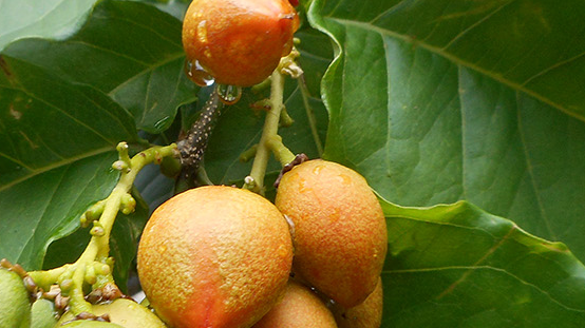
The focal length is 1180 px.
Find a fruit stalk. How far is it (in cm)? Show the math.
Pixel: (101, 229)
Opposite edges: (69, 307), (153, 145)
Size in the image = sqrt((153 - 69)^2 + (307 - 145)^2) = 182 px
Real size: about 2.7 cm
Depth = focal length * real size / size in the image = 1180 * 2.7 / 182 = 17.5 cm
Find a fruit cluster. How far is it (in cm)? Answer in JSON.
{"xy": [190, 272], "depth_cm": 16.1}
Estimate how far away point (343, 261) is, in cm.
17.2
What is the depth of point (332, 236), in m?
0.17
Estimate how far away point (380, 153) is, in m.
0.20
